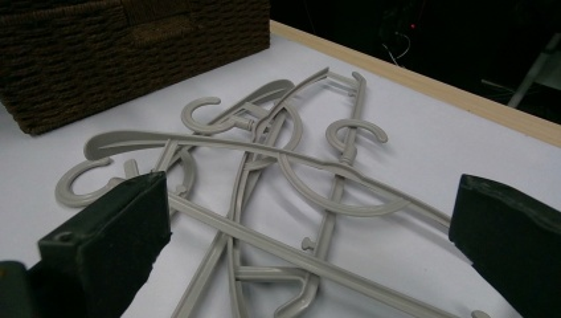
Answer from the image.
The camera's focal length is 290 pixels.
the spot at <531, 301> depth estimate	0.065 m.
nearer item, the spot at <270, 166> vs the spot at <384, 243>	The spot at <384, 243>.
sensor-to-spot at <62, 78> distance	0.323 m.
